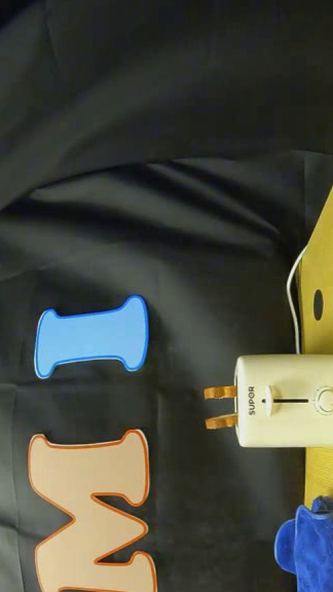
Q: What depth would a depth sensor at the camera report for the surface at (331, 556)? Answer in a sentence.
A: The depth is 265mm.
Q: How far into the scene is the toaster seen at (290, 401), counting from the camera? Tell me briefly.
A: About 382mm.
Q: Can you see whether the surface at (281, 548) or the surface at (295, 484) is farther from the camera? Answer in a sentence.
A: The surface at (295, 484) is farther.
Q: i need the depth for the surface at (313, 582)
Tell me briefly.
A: Depth: 286mm.
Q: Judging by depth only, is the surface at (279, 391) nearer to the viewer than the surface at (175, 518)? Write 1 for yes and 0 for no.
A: 1
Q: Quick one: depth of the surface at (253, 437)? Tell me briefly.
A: 396mm, roughly.
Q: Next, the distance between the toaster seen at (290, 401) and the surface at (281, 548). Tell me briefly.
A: Straight line: 306mm.
